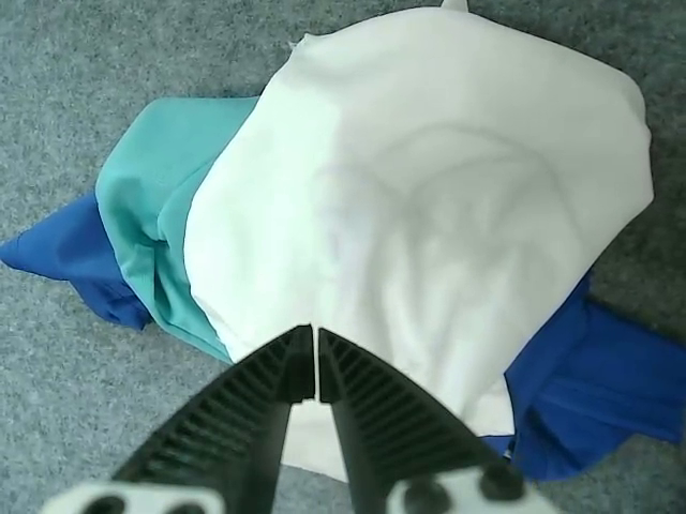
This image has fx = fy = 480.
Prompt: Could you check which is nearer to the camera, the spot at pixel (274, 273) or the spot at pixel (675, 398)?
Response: spot at pixel (274, 273)

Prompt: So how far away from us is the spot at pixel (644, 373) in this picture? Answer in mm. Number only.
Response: 234

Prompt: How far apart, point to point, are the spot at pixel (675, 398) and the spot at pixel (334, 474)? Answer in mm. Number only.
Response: 167

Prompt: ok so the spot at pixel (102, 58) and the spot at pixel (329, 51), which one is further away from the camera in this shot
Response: spot at pixel (102, 58)

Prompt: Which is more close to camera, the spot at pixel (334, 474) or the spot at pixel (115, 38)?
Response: spot at pixel (334, 474)

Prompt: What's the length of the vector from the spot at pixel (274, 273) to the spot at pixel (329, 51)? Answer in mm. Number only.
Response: 100

